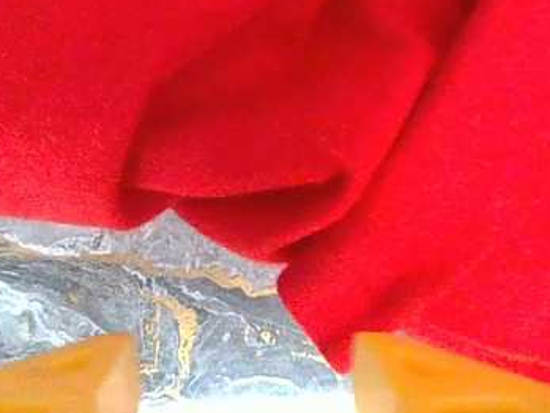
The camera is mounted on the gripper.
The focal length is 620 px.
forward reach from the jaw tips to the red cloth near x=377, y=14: 5 cm.
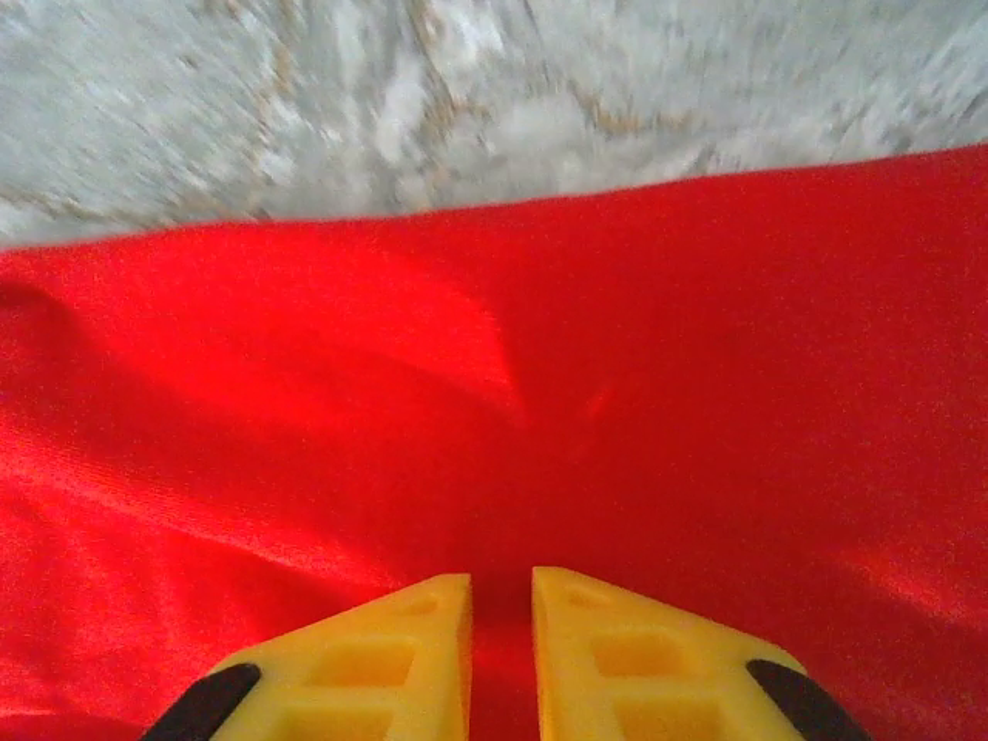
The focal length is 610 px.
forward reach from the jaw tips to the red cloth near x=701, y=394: 1 cm.
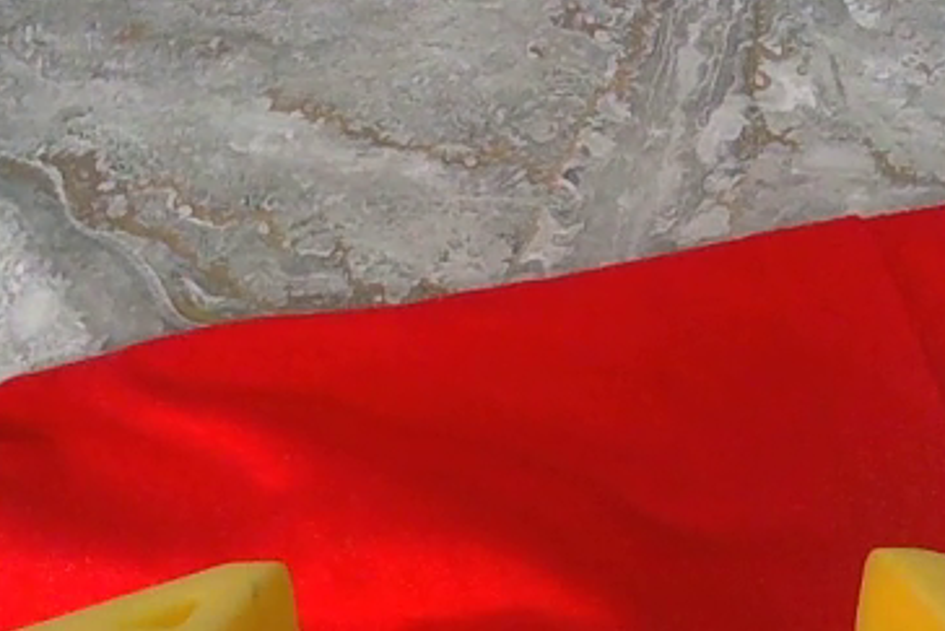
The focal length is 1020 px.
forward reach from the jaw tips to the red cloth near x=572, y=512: 7 cm.
